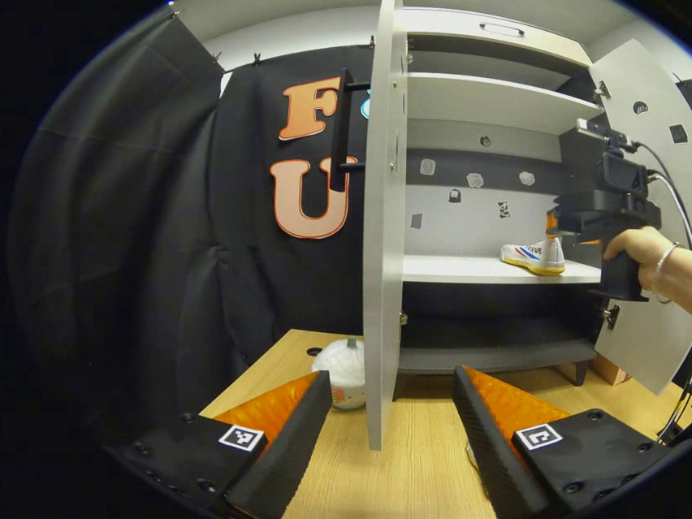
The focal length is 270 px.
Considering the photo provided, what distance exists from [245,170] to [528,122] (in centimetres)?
93.2

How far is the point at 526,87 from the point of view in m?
0.321

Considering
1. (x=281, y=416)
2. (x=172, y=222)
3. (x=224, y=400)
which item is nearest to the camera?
(x=281, y=416)

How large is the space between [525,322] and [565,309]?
0.422 ft

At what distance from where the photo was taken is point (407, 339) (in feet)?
1.743

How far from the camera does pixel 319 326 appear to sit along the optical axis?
2.949ft

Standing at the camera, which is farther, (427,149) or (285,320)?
(285,320)

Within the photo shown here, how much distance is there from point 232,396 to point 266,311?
1.594 ft

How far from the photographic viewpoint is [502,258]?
0.514 metres

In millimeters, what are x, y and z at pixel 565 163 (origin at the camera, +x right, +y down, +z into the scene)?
(596, -310, 480)

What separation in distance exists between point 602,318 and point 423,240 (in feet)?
1.649

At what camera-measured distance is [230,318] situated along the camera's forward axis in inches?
34.22

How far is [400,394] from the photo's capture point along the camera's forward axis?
0.484 meters

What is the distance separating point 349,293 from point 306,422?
744 millimetres

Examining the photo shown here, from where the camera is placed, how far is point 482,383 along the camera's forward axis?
4.31 inches

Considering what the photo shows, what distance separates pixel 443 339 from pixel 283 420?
500 millimetres

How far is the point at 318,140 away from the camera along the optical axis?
0.787 m

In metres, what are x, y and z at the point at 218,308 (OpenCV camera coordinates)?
(-0.457, 0.192, 0.830)

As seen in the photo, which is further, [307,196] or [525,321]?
[307,196]

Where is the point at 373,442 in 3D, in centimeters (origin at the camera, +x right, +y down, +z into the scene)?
(1.8, 23.6, 22.6)

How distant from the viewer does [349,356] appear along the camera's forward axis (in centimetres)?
44.4

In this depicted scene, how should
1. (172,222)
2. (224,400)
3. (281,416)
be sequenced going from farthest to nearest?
(172,222)
(224,400)
(281,416)

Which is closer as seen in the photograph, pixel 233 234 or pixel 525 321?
pixel 525 321
